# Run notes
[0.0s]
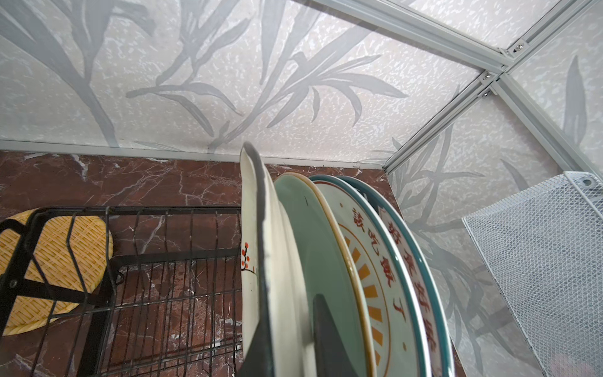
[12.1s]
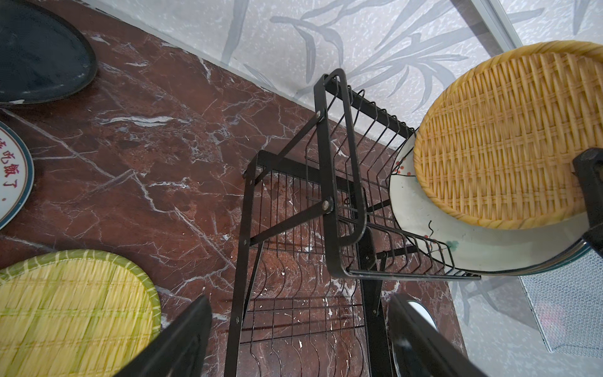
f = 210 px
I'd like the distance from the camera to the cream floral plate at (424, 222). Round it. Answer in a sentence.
In camera coordinates, the cream floral plate at (424, 222) has a depth of 0.29 m.
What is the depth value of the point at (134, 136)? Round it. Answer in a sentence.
The estimated depth of the point at (134, 136) from the camera is 0.34 m.
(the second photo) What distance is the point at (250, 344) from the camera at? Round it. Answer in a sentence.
The estimated depth of the point at (250, 344) from the camera is 0.33 m.
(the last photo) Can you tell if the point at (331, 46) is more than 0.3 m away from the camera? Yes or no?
Yes.
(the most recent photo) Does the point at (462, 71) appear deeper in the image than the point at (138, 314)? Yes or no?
Yes.
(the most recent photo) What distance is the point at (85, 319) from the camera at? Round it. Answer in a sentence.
The point at (85, 319) has a depth from the camera of 0.24 m.
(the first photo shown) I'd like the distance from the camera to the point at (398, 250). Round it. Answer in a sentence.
From where the picture was taken, the point at (398, 250) is about 0.13 m away.
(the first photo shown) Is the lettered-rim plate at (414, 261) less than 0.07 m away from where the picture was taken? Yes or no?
No.
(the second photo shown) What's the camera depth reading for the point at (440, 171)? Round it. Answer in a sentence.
The point at (440, 171) has a depth from the camera of 0.27 m.
